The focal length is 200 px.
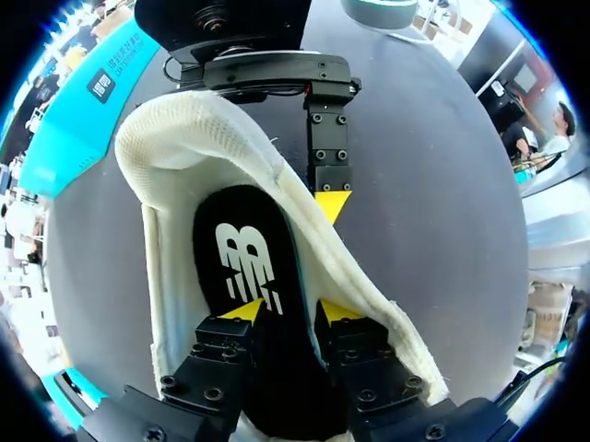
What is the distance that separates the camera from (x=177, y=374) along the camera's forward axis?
0.152 ft

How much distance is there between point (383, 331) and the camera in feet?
0.228

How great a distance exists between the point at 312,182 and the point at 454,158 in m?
0.191

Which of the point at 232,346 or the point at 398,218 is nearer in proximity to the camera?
the point at 232,346

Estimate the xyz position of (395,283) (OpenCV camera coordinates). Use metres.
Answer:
(0.082, 0.047, 0.138)

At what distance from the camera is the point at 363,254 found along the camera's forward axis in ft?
0.468

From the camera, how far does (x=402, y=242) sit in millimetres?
143

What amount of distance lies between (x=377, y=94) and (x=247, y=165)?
0.641 feet

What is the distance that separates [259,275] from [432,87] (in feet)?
1.075

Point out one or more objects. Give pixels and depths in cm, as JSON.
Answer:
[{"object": "white logo", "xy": [243, 259], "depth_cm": 11.5}]

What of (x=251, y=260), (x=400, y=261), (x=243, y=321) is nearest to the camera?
(x=243, y=321)

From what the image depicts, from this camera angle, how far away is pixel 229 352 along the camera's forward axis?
6.5cm

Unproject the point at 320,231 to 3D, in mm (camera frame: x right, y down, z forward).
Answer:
(10, 2, 75)

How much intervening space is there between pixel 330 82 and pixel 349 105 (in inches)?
4.39

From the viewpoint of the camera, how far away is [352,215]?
0.148 meters

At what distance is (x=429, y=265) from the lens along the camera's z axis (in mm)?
139

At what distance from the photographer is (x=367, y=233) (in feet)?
0.477

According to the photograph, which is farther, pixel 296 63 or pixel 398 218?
pixel 398 218
